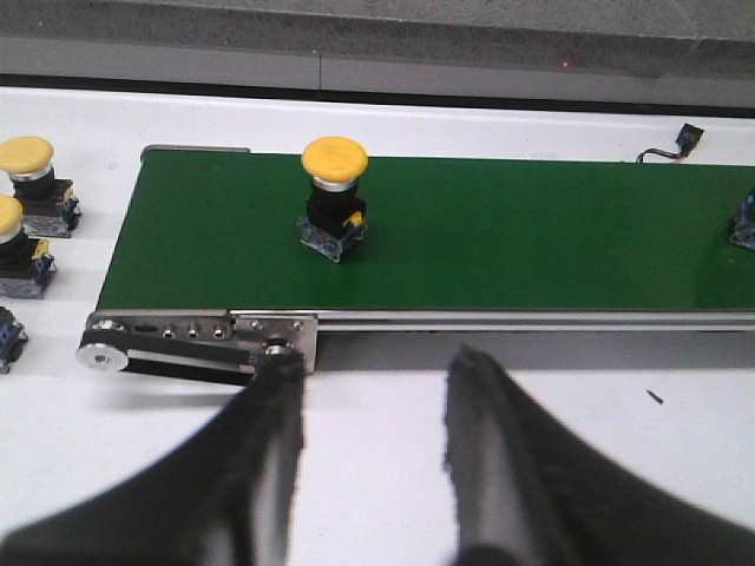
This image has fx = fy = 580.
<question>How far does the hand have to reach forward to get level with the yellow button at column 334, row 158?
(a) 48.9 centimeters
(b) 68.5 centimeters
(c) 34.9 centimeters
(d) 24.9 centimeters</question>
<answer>d</answer>
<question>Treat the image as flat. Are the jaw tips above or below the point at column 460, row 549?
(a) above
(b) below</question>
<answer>a</answer>
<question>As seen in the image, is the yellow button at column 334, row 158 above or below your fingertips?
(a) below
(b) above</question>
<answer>b</answer>
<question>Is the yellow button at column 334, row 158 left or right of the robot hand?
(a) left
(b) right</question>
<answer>a</answer>
